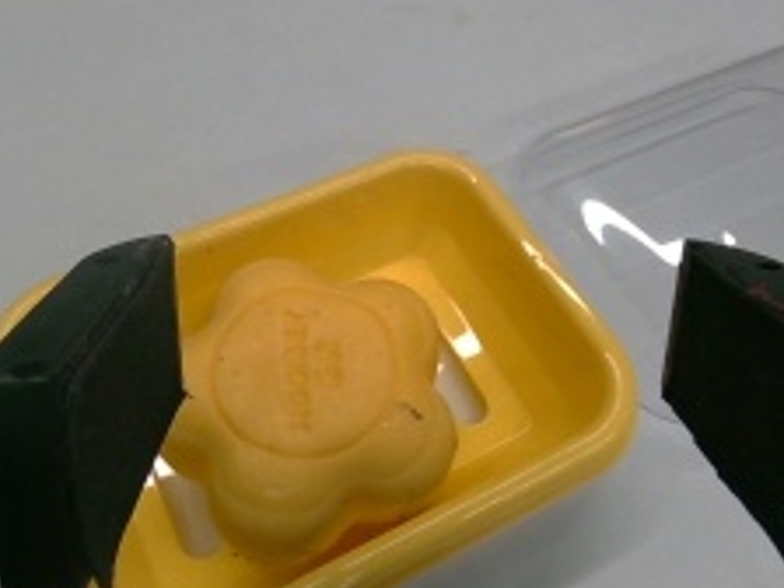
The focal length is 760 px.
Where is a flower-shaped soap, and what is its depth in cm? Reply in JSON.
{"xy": [309, 435], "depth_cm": 14.6}
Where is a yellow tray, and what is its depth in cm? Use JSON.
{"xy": [407, 218], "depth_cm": 20.9}
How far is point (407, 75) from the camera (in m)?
0.271
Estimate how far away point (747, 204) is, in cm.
24.1
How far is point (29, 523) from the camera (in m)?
0.067
